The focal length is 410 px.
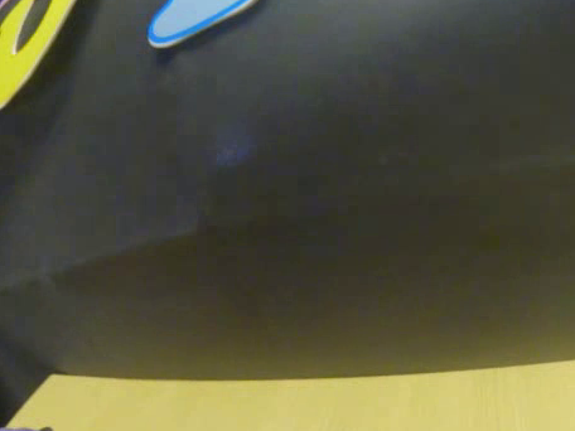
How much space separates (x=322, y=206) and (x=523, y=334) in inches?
7.08

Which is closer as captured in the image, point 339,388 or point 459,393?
point 459,393

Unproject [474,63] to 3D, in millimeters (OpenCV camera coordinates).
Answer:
(94, -105, 203)

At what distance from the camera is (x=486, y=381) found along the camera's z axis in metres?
0.251

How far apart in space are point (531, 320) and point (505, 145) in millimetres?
144

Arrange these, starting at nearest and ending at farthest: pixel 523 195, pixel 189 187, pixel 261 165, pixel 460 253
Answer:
pixel 523 195, pixel 460 253, pixel 261 165, pixel 189 187

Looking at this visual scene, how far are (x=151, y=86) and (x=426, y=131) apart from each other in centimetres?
22.3

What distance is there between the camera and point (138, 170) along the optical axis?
1.101 feet

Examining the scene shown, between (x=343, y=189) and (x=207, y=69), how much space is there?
0.147 meters

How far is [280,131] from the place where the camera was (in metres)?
0.267

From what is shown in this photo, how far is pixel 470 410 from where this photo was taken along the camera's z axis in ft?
0.747

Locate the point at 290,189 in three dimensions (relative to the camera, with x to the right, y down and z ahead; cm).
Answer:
(0.1, -2.0, 27.8)

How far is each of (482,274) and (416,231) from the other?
56 millimetres

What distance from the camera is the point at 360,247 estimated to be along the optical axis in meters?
0.271

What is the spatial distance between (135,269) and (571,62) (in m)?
0.386

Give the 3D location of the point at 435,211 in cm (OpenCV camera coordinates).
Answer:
(9.1, -0.5, 24.1)

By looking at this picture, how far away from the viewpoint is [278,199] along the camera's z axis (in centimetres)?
28.4

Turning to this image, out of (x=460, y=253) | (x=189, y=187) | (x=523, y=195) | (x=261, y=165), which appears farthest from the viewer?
(x=189, y=187)

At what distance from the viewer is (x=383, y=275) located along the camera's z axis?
0.890ft

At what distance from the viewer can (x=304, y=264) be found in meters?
0.293

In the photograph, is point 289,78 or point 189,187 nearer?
point 289,78

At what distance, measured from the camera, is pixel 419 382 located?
279mm
